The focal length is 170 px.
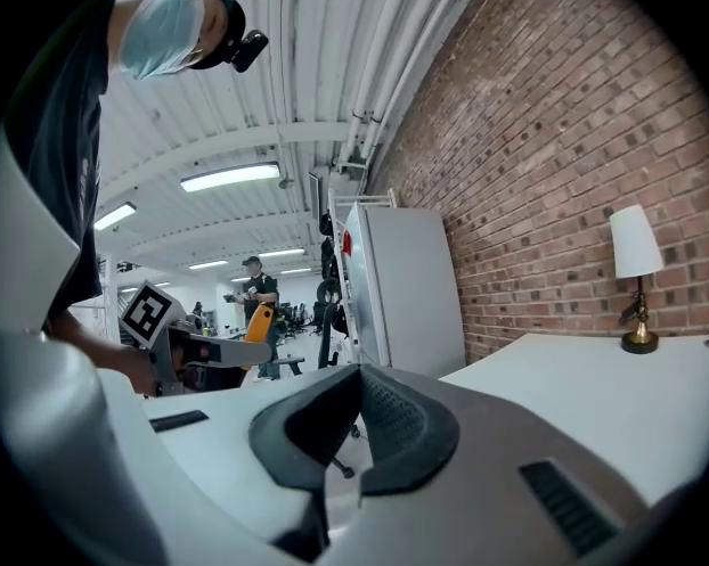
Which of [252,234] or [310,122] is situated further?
[252,234]

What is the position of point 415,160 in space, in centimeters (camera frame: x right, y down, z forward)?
(49.7, -101.3, 118.5)

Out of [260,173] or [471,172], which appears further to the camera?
[260,173]

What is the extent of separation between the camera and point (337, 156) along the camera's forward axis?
6.579 ft

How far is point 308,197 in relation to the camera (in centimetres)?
285.0

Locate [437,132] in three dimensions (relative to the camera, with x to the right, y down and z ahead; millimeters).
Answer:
(558, -1026, 872)

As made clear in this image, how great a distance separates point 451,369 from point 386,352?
0.45 metres

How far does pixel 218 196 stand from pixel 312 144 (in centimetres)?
182.0

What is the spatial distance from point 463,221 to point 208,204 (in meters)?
3.64

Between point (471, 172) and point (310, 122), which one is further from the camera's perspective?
point (310, 122)

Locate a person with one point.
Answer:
[251,288]

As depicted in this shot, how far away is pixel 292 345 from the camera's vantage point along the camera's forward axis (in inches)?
180.81

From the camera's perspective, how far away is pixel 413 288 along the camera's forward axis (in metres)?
0.87

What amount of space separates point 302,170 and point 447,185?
2054 millimetres

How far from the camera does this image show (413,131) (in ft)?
3.62

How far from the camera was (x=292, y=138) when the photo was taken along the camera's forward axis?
141.8cm

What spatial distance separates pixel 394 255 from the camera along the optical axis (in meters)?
0.87

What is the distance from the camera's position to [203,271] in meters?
3.97
